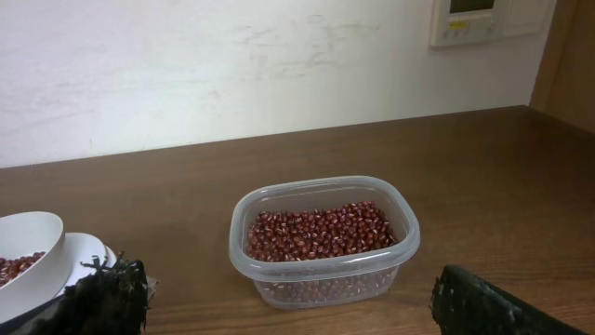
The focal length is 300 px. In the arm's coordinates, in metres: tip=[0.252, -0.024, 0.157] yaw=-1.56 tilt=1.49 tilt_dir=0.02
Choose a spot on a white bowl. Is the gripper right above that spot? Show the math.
White bowl: pixel (32, 231)
Spot straight below the gripper: below the picture
Error right in the picture ≈ -0.272 m
Error up in the picture ≈ 0.161 m
Picture right, in the arm's axes = (cos(yaw), sin(yaw)) = (cos(-1.56), sin(-1.56)) = (0.011, -1.000)
Picture up, in the arm's axes = (-sin(yaw), cos(yaw)) = (1.000, 0.011)
Move = error right × picture right + error up × picture up = -0.272 × (0.011, -1.000) + 0.161 × (1.000, 0.011) = (0.158, 0.274) m
New position = tip + move = (0.252, -0.024) + (0.158, 0.274) = (0.410, 0.250) m
Length of the move = √(0.158² + 0.274²) = 0.316 m
Lined up (within 0.02 m)? 0.316 ≥ 0.02, so no
